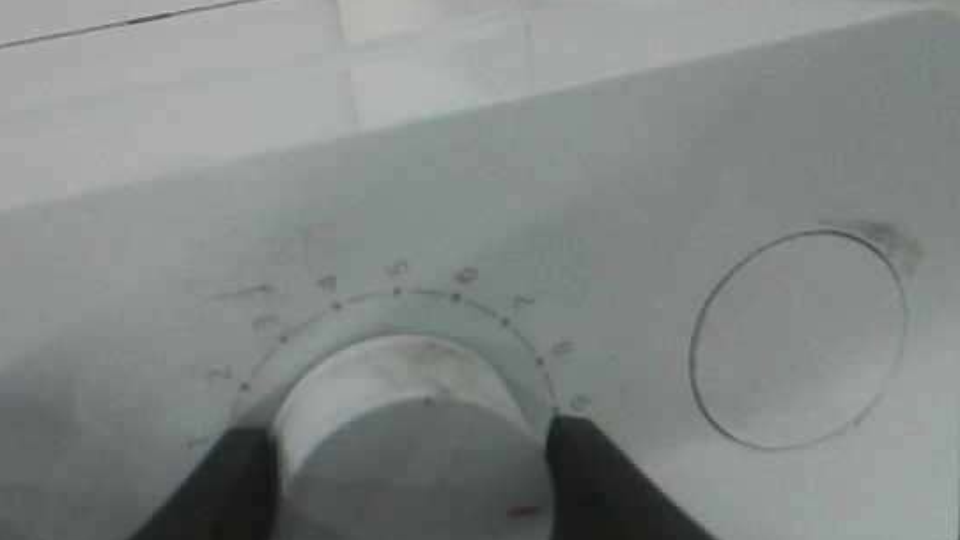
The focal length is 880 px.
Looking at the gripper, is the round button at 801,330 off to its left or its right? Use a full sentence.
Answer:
With the gripper as reference, the round button at 801,330 sits to the right.
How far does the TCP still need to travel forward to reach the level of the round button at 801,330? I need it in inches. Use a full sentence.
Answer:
The remaining forward travel before the fingers are even with the round button at 801,330 is 0.7 in.
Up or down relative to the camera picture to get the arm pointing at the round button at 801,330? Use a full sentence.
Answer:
In the camera picture, the vertical way to aim at the round button at 801,330 is up.
